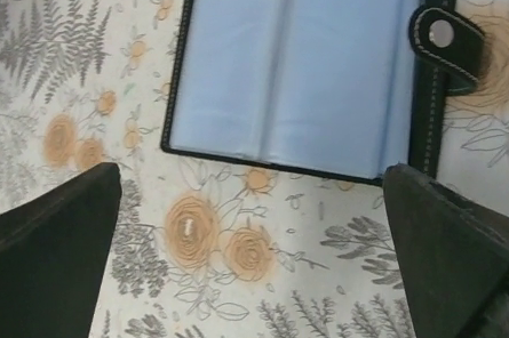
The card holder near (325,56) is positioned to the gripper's right.
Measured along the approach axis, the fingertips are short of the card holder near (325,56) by 87 millimeters.
